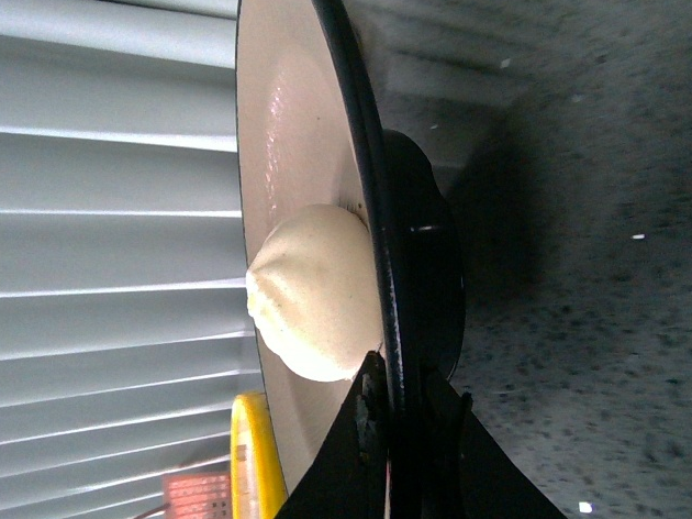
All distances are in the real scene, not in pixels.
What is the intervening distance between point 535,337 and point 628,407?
35mm

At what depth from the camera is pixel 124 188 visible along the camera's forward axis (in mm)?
605

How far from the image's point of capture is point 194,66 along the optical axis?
1.833ft

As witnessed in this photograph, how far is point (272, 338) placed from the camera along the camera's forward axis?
14.3cm

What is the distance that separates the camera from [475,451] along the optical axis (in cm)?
6.7

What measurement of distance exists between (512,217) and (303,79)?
0.094m

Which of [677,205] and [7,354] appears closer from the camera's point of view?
[677,205]

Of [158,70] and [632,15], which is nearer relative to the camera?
[632,15]

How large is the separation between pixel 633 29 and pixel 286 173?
15.2cm

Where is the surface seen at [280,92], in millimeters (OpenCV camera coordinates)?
(-29, -73, 192)

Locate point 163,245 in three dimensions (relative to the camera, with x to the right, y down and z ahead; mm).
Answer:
(-298, -22, 714)

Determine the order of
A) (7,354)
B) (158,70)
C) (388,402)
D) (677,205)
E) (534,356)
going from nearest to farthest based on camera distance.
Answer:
(388,402), (677,205), (534,356), (158,70), (7,354)

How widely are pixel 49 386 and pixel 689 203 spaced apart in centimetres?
100.0

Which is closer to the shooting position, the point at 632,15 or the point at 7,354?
the point at 632,15

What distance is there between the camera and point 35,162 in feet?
1.839

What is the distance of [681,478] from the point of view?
10.0 cm

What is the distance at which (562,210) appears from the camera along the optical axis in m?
0.132

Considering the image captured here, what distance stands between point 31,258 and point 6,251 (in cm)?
3.2

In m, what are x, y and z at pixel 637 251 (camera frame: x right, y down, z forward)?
(0.074, -0.002, 0.109)

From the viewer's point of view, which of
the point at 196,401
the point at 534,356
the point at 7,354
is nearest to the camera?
the point at 534,356

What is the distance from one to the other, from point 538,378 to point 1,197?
65.8cm

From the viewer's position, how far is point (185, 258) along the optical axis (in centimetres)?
72.9

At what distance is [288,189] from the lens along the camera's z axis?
225 millimetres
